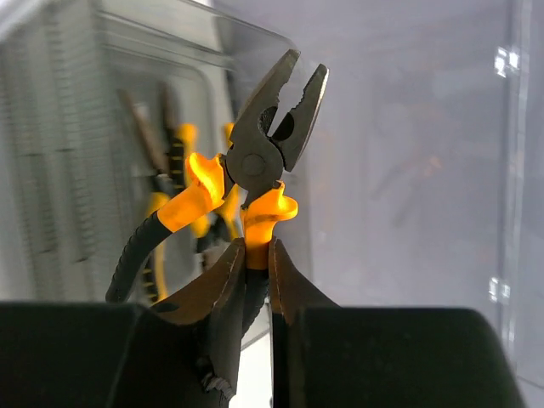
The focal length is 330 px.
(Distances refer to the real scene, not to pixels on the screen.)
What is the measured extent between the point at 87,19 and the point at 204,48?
5.04 inches

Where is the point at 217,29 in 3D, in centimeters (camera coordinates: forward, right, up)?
(25.7, -4.3, 14.0)

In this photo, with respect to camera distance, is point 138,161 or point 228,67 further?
point 228,67

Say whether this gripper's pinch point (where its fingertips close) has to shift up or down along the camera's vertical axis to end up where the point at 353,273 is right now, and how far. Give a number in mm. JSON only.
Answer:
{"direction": "down", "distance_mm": 45}

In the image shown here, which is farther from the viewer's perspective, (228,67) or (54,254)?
(228,67)

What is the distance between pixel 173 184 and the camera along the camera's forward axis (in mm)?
232

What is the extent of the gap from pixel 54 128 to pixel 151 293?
12.0cm

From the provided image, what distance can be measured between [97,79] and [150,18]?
0.07m

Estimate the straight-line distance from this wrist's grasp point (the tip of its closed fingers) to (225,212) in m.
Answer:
0.12

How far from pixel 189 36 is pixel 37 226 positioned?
7.31 inches

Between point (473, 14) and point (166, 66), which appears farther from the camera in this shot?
point (166, 66)

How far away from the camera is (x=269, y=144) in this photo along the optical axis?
12.9cm

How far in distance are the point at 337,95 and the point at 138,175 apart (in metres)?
0.18

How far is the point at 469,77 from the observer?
0.22m

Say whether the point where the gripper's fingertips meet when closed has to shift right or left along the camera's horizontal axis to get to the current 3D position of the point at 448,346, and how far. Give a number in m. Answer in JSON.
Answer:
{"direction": "right", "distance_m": 0.023}

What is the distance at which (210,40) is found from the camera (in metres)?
0.28

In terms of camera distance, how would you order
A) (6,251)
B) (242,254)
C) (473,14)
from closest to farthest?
1. (242,254)
2. (473,14)
3. (6,251)

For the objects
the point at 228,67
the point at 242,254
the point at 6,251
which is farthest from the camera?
the point at 228,67

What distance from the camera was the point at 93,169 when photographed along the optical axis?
188 millimetres

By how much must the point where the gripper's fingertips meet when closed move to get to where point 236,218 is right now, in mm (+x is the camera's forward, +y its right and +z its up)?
(127, -23, 9)

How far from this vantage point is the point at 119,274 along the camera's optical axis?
0.15 m

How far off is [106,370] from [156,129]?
0.22 meters

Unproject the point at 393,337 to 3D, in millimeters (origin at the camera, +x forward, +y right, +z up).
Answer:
(32, 12, -12)

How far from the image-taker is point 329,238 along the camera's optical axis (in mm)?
323

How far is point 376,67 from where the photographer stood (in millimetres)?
270

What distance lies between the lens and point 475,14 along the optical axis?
0.708ft

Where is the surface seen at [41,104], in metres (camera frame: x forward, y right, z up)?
(0.212, -0.149, 0.067)
